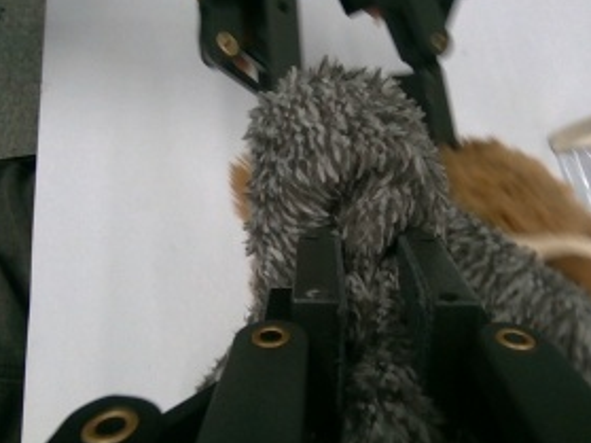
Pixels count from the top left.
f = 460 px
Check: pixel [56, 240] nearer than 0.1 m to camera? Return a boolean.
false
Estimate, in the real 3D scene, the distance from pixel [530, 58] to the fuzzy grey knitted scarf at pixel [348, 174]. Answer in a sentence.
The segment joining pixel [530, 58] and the fuzzy grey knitted scarf at pixel [348, 174] has a length of 0.255 m.
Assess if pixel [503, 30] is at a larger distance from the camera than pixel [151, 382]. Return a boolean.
true
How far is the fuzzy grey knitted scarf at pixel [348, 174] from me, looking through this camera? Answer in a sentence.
The fuzzy grey knitted scarf at pixel [348, 174] appears at a camera distance of 0.101 m.
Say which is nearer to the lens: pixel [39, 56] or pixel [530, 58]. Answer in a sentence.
Comparing pixel [39, 56] and pixel [530, 58], the smaller distance from the camera belongs to pixel [530, 58].
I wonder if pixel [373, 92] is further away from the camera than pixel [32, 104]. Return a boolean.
false
